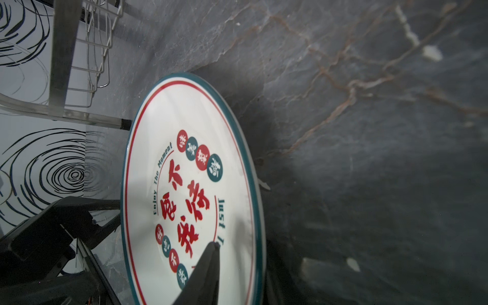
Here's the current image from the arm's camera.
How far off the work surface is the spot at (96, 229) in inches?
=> 1.6 in
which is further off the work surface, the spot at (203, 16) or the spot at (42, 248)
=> The spot at (42, 248)
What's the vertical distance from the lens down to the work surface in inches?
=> 3.3 in
